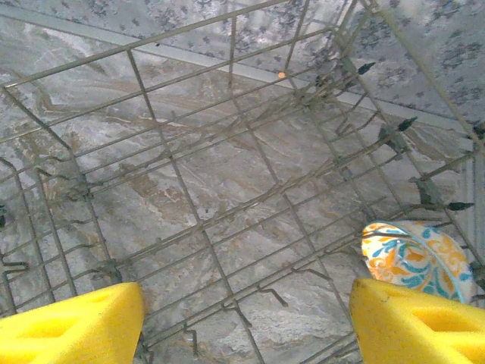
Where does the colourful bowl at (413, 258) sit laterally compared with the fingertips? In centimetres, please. right by 19.6 cm
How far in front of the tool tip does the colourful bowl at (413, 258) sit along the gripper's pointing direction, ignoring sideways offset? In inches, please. 7.8 in
